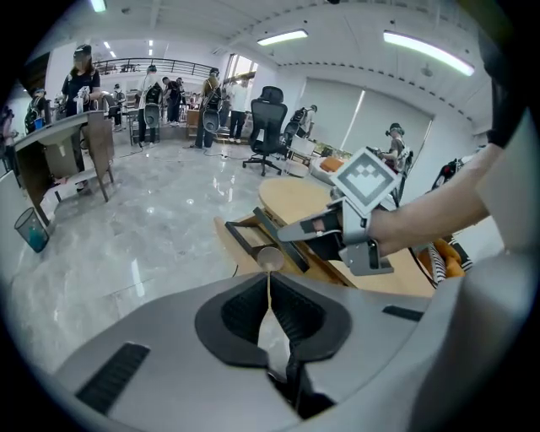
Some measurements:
1. Say the depth of the drawer @ 226,234.
The drawer @ 226,234 sits about 0.34 m away.
2. Say the depth of the spot at 166,258.
The spot at 166,258 sits about 0.57 m away.
3. Say the depth of the spot at 205,237.
The spot at 205,237 sits about 0.76 m away.
4. Say the depth of the spot at 220,131.
The spot at 220,131 sits about 3.26 m away.
5. Say the depth of the spot at 371,140.
The spot at 371,140 sits about 2.28 m away.
